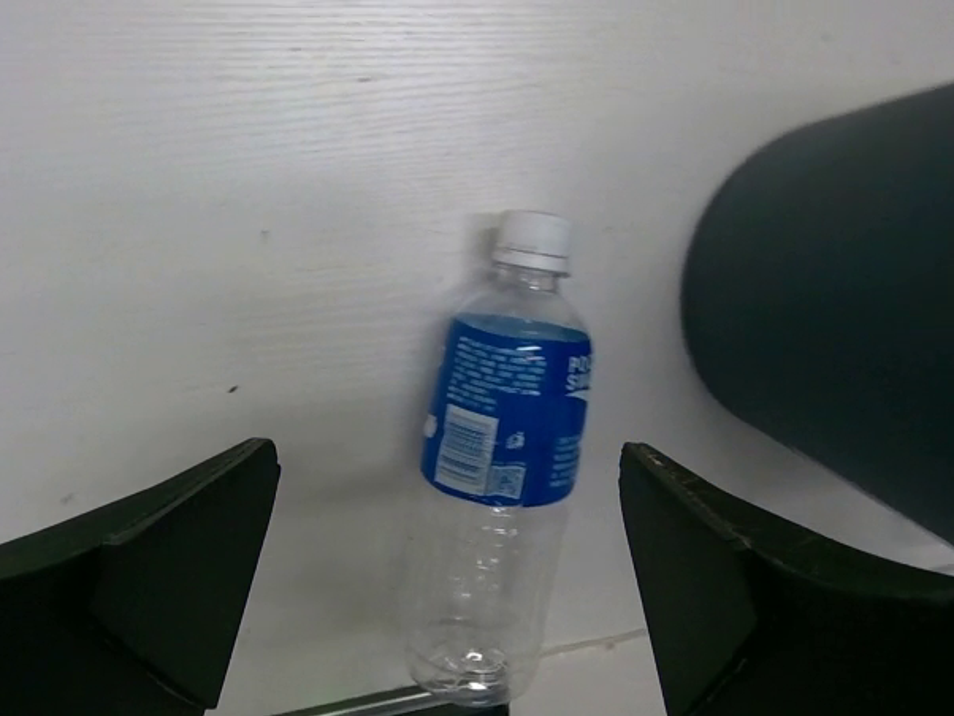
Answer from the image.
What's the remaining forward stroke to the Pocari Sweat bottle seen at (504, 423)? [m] about 0.056 m
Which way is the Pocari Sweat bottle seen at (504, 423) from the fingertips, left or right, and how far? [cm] right 1.9 cm
